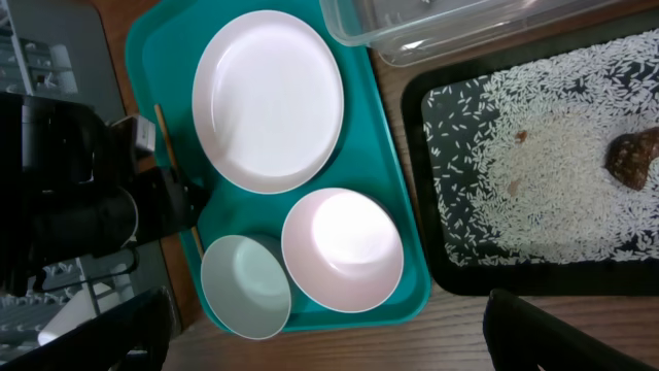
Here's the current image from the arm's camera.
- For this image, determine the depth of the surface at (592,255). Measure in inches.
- 10.5 inches
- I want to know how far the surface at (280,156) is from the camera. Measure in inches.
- 14.4 inches
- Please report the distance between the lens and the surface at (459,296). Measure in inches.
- 12.5 inches
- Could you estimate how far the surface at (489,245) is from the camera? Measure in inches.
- 11.7 inches
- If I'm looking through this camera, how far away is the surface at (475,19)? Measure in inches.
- 8.8 inches
